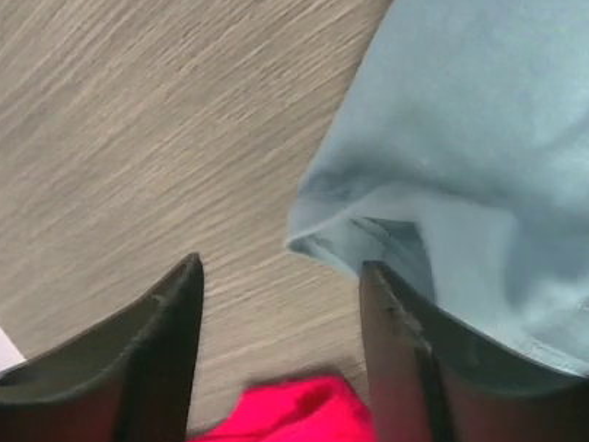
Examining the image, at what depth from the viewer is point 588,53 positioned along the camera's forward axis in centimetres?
17.8

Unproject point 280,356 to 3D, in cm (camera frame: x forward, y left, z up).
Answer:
(28.0, 0.7, -6.6)

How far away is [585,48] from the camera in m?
0.18

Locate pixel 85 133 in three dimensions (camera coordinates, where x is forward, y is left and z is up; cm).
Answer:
(26.7, 9.8, 4.1)

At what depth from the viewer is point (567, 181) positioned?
0.646ft

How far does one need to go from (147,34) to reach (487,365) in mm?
201

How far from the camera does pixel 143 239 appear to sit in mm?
281

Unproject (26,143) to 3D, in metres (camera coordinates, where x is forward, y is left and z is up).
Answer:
(0.283, 0.133, 0.038)

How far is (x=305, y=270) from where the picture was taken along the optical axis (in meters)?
0.25

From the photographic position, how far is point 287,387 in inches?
10.89

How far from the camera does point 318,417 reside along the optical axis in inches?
10.13

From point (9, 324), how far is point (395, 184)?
262 millimetres

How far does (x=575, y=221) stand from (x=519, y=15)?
0.07m

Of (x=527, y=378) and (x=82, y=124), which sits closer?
(x=527, y=378)

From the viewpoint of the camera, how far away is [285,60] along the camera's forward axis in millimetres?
216

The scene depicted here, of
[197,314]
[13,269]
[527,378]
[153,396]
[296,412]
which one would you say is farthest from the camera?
[13,269]

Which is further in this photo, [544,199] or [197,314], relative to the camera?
[544,199]

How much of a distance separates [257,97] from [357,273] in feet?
0.27

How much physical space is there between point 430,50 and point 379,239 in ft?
0.24

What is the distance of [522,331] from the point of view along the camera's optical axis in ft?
0.74

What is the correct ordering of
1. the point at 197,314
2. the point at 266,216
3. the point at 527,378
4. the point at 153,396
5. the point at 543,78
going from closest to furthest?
1. the point at 527,378
2. the point at 153,396
3. the point at 197,314
4. the point at 543,78
5. the point at 266,216

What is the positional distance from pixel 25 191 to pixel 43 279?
0.176ft

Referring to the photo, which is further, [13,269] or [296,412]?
[13,269]
